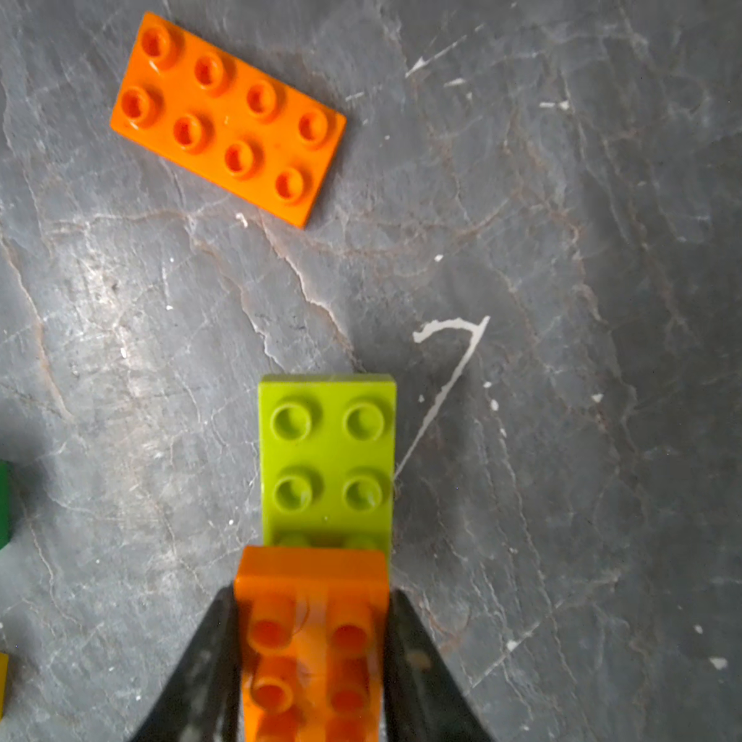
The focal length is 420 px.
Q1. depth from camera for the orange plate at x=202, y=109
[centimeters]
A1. 12.0 cm

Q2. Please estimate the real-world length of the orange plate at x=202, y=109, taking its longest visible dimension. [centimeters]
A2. 6.3 cm

